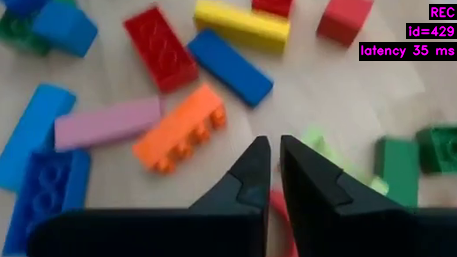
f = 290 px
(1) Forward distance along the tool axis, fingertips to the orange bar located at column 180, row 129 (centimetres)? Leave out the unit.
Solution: 6.9
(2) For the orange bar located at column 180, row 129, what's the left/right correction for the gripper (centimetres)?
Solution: left by 5.3
